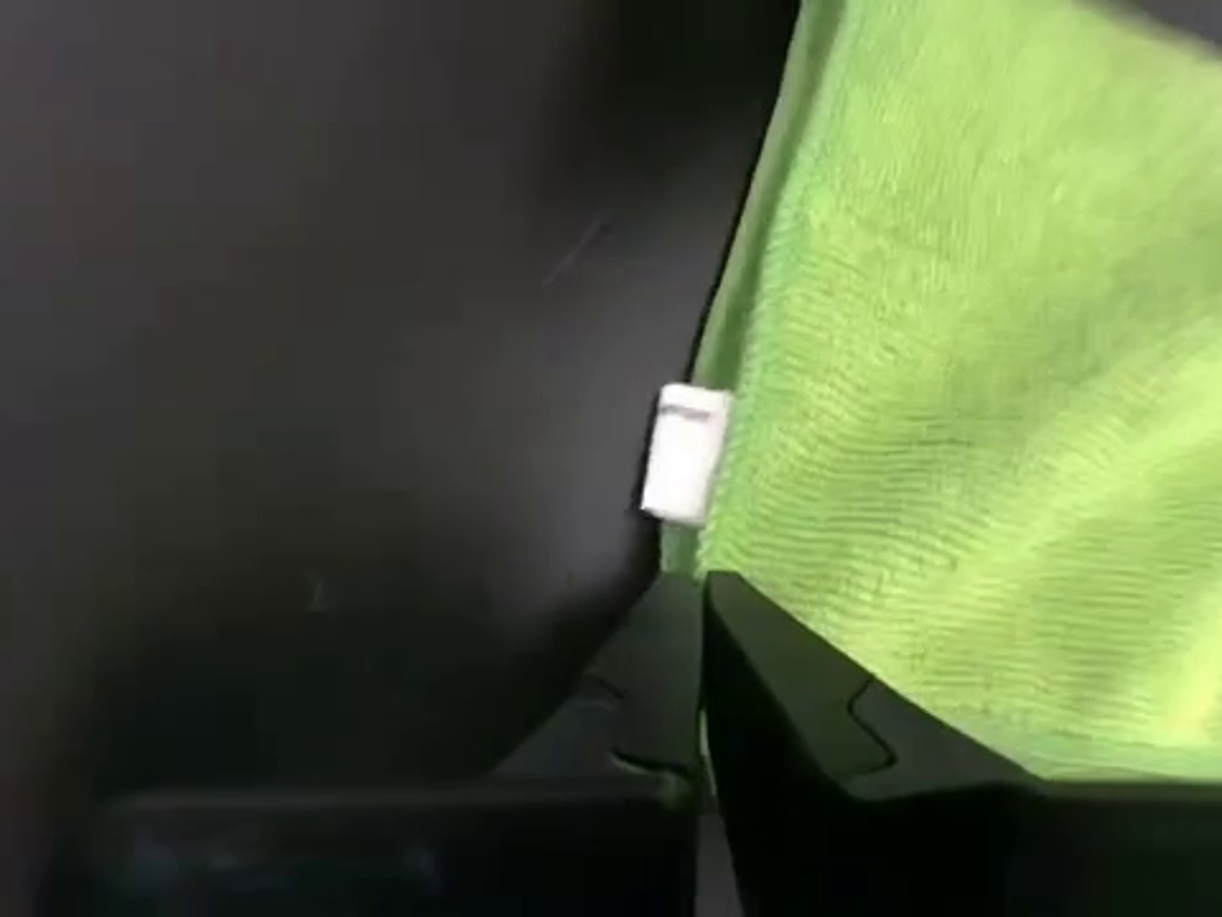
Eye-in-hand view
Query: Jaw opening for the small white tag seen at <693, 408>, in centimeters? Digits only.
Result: 1.1
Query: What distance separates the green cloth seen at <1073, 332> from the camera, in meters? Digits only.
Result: 0.143
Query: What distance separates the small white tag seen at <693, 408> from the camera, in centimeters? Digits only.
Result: 12.9
